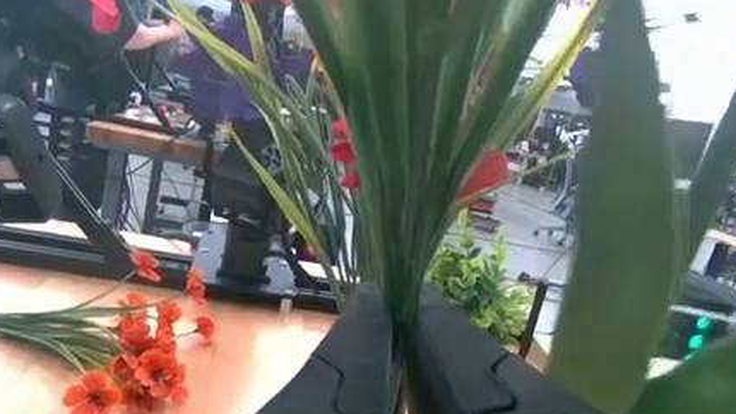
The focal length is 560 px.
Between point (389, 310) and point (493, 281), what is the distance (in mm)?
399

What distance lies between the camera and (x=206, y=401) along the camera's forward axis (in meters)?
0.433

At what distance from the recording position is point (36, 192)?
0.234 meters

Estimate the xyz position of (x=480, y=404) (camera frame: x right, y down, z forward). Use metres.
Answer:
(0.013, 0.022, 0.063)

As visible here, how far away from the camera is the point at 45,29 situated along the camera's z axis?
0.313 m

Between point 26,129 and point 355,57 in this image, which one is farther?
point 26,129

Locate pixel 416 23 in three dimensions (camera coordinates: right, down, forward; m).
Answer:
(0.007, -0.027, 0.083)

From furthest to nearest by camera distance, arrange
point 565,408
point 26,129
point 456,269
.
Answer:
point 456,269 > point 26,129 > point 565,408

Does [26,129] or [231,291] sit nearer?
[26,129]

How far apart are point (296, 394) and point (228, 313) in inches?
22.14

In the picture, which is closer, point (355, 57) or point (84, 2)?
point (355, 57)

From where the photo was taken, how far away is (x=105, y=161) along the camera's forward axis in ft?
6.074

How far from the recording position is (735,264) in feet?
10.386

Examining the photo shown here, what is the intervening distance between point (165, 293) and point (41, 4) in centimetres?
37.2

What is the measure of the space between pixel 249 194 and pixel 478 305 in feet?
0.951

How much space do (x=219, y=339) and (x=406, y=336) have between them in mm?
488

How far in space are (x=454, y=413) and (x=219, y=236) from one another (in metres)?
0.711

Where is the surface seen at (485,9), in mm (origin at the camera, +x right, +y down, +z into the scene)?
(17, -29, 84)

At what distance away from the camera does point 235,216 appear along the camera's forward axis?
64.1 centimetres

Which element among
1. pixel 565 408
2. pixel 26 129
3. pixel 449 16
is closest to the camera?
pixel 565 408

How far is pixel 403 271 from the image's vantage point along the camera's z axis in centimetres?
9.7

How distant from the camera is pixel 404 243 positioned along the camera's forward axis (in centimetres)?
9.5

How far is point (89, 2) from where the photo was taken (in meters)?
0.303
